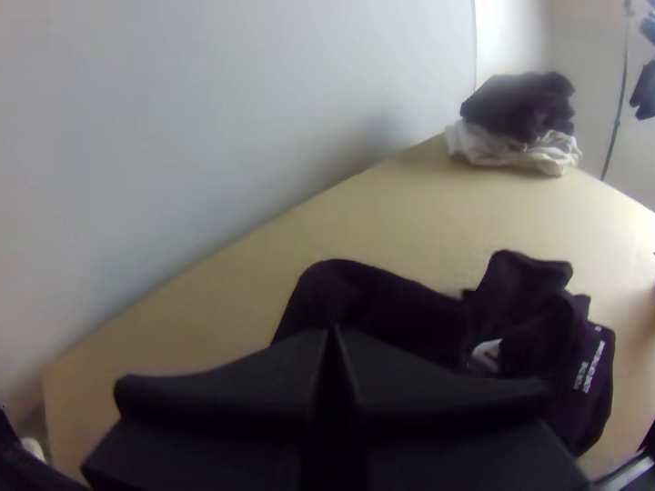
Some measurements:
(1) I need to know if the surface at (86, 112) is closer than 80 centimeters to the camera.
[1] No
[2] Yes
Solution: 2
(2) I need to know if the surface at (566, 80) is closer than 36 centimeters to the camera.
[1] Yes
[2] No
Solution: 2
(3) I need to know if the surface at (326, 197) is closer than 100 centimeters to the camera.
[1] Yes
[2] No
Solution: 1
